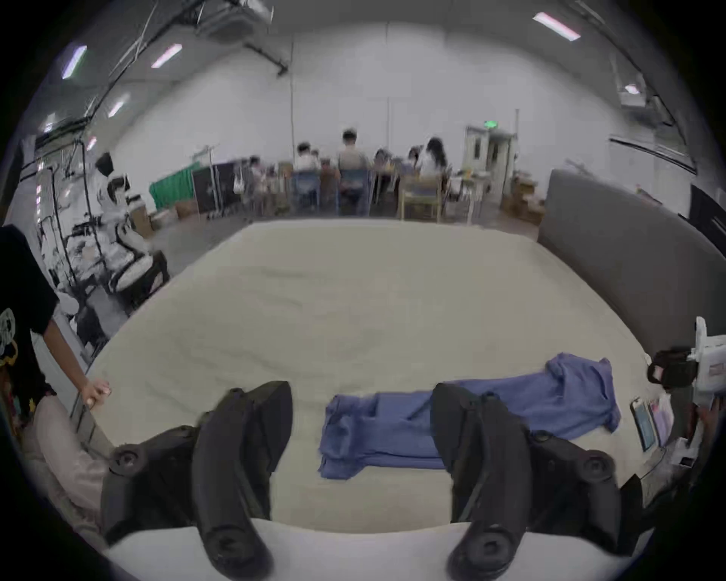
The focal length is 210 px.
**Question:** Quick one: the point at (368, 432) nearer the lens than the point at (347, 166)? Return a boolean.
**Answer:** True

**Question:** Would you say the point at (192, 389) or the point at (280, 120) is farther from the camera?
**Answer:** The point at (280, 120).

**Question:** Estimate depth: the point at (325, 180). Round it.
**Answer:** Around 328 cm.

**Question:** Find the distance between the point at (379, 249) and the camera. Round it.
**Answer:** Around 100 cm.

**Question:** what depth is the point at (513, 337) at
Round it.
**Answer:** Around 49 cm.

